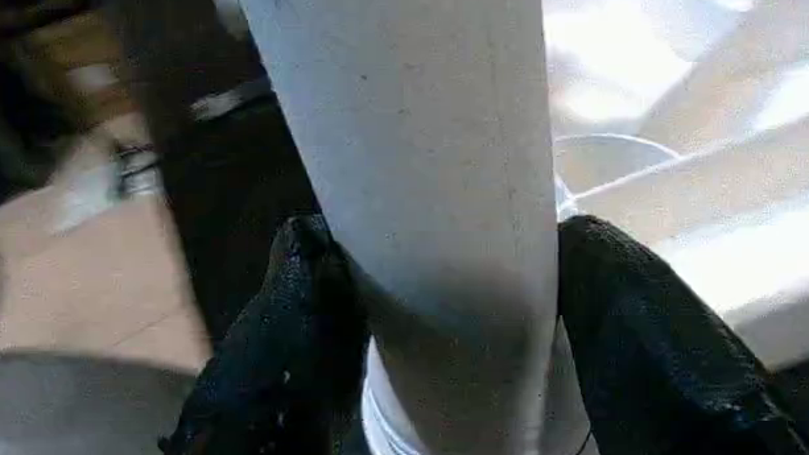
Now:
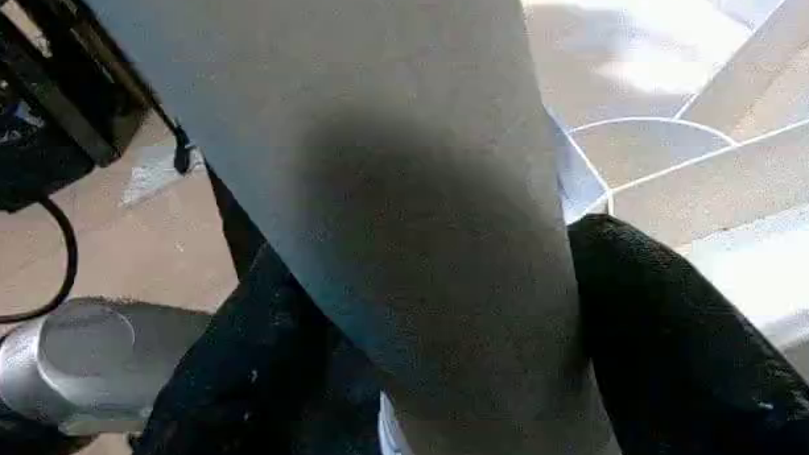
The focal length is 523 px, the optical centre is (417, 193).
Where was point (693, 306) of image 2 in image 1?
on the gripper
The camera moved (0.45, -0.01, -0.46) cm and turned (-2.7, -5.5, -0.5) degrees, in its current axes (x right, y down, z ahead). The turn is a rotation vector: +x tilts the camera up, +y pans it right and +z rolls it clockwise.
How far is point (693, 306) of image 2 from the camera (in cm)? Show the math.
Match in image 1: it moves with the camera, so can't triangulate
Depth ≈ 6.9 cm
